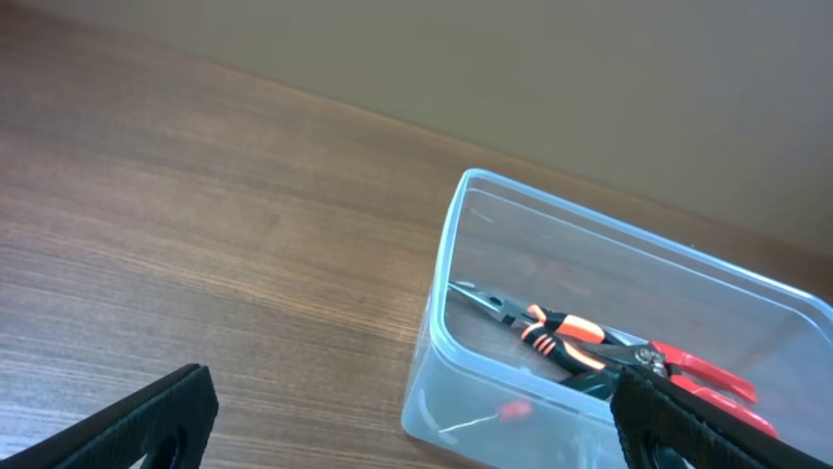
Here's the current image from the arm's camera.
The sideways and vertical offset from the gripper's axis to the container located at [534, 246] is 9.5 centimeters to the right and 8.8 centimeters down.
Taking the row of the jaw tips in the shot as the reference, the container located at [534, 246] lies above it.
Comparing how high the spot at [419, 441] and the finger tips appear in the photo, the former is lower.
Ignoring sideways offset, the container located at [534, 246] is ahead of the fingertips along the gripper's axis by 23.6 centimeters.
